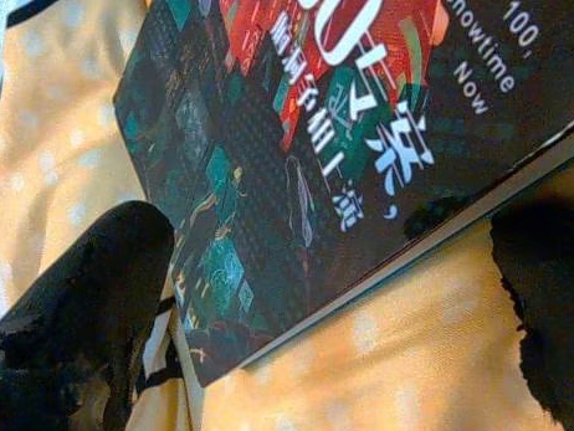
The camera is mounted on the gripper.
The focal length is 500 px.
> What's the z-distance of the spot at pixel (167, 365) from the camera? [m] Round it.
0.23 m
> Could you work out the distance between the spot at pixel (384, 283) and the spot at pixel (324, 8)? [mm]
65 mm
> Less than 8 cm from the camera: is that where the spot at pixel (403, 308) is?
no
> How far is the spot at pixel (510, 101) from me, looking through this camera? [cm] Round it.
7 cm
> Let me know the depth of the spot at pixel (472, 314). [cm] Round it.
11 cm
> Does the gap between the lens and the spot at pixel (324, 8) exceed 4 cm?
yes
